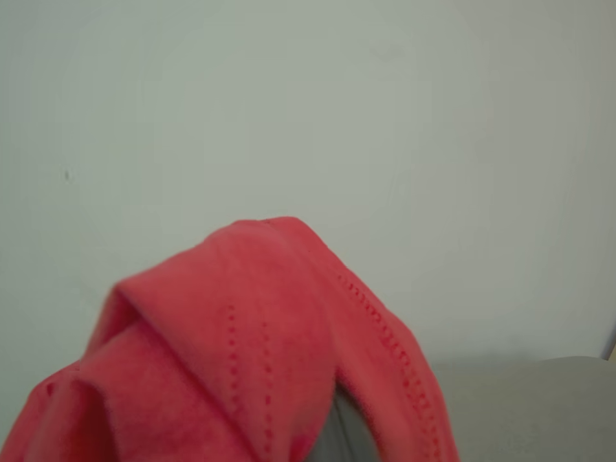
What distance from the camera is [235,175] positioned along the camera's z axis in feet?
1.50

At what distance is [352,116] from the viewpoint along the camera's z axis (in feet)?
1.62

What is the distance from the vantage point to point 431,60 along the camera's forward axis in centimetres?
51.2

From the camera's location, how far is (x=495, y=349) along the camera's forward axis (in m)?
0.70

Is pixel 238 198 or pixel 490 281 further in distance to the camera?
pixel 490 281

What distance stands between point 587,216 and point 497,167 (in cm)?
26.7

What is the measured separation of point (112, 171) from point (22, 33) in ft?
0.59

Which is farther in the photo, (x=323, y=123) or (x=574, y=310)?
(x=574, y=310)

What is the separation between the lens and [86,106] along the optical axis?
1.256 ft

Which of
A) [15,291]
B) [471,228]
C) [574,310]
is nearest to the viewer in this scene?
[15,291]

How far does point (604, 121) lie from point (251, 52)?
26.68 inches

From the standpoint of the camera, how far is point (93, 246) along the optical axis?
41.5 cm

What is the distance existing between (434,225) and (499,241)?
158mm

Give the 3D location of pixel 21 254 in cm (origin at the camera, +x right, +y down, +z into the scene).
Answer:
(-38.6, 3.0, 38.7)

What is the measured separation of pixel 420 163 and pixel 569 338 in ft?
2.09

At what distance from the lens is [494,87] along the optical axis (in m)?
0.56

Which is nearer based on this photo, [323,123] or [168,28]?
[168,28]

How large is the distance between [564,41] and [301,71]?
482mm

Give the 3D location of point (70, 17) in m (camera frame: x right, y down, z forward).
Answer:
(-0.281, -0.254, 0.360)

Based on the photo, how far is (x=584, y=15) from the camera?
0.58m

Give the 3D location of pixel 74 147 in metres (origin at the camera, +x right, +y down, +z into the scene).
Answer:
(-0.299, -0.107, 0.386)

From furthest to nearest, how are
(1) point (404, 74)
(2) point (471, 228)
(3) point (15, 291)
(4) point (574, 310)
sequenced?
(4) point (574, 310) → (2) point (471, 228) → (1) point (404, 74) → (3) point (15, 291)

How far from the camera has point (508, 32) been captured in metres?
0.54
